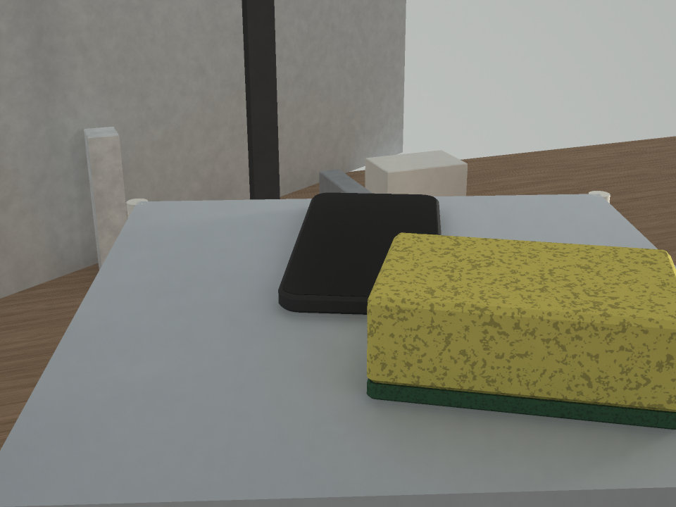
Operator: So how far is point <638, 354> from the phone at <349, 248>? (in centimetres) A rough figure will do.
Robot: Approx. 17 centimeters
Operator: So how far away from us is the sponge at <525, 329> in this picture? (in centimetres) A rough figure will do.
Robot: Approx. 29 centimeters
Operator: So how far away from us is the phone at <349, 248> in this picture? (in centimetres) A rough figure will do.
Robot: Approx. 42 centimeters
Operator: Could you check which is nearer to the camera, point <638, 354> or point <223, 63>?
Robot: Point <638, 354>
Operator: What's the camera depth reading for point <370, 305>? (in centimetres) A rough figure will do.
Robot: Approx. 30 centimeters
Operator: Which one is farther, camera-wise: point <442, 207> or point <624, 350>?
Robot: Point <442, 207>
